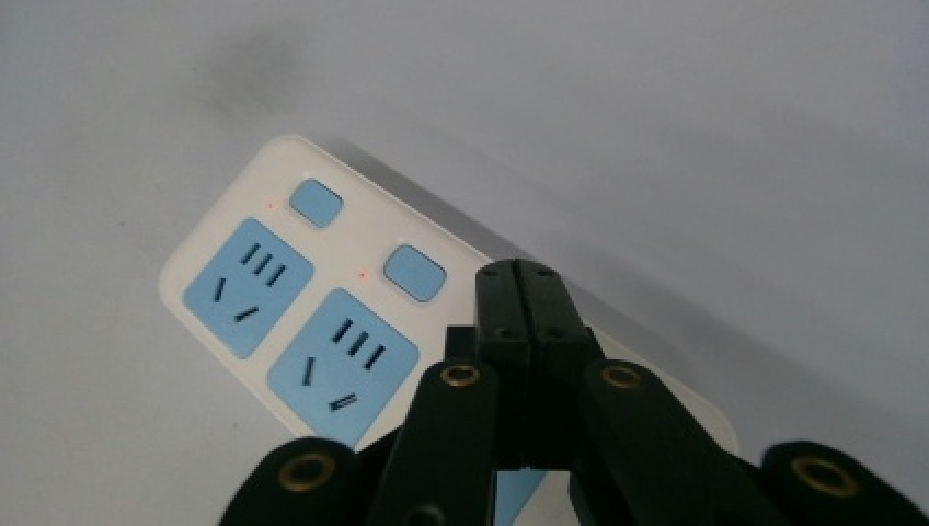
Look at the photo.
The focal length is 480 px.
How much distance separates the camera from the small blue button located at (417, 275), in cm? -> 13.3 cm
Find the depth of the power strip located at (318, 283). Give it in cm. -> 13.9 cm
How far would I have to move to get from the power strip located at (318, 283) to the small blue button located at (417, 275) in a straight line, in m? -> 0.030 m
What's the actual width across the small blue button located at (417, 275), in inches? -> 0.4 in
